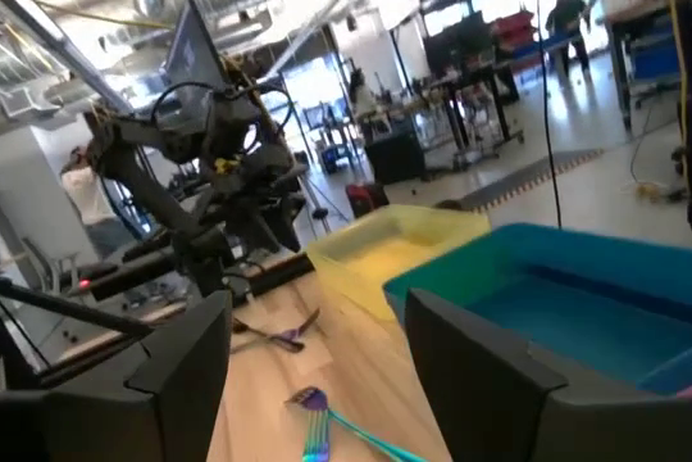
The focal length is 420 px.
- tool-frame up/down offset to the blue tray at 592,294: 14cm down.
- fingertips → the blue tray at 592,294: 42cm.
